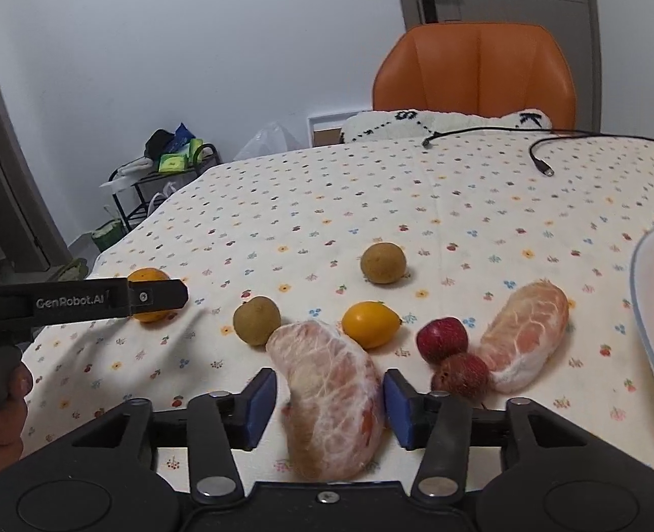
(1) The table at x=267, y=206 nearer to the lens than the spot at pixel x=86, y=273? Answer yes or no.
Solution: yes
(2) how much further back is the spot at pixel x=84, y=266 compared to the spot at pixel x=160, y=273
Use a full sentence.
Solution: Relative to the spot at pixel x=160, y=273, the spot at pixel x=84, y=266 is further back by 73.6 inches.
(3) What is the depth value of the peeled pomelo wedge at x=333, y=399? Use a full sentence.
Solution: The peeled pomelo wedge at x=333, y=399 lies at roughly 4.8 inches from the camera.
